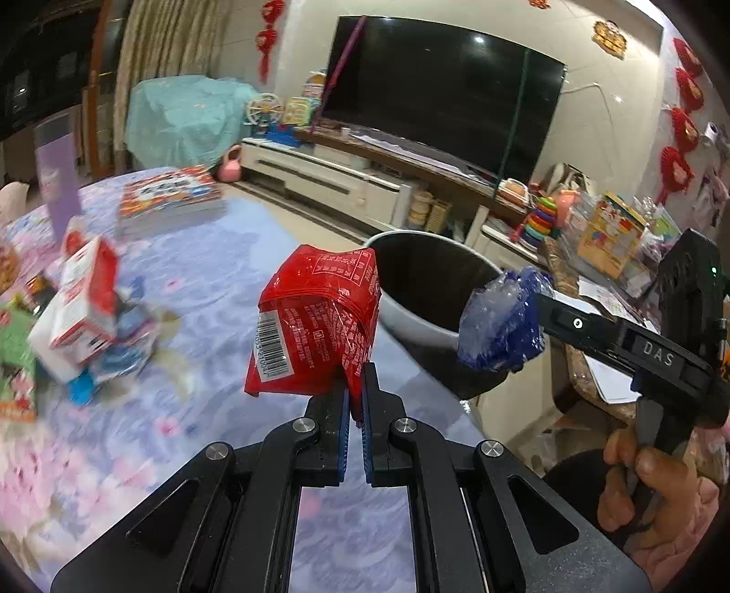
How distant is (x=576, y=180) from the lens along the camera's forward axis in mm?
879

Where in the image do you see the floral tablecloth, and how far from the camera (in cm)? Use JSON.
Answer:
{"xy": [219, 283], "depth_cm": 25.1}

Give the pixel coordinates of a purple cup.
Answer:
(57, 182)

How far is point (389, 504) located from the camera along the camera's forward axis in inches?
5.51

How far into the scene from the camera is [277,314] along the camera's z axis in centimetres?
10.9

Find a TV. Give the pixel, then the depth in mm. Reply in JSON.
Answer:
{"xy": [437, 95], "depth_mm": 985}

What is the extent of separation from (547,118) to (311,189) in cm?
121.4

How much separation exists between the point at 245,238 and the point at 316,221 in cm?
114.7

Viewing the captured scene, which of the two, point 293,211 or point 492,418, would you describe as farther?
point 293,211

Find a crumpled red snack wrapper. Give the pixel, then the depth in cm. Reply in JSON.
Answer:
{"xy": [315, 319], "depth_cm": 10.7}

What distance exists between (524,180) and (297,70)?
1575mm

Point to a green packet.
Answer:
(16, 360)

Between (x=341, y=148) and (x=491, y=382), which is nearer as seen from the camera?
(x=491, y=382)

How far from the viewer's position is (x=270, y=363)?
10.6 centimetres

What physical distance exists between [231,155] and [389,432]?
192.5 centimetres

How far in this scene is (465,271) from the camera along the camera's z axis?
0.371 meters

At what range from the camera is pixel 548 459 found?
0.508 meters

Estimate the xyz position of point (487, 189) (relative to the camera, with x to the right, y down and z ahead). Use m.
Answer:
(0.574, -0.466, 1.023)

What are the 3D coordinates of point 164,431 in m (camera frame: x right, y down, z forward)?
(-0.123, 0.086, 0.140)

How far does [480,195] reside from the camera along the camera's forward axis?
1.002m

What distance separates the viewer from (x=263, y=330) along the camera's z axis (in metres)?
0.108
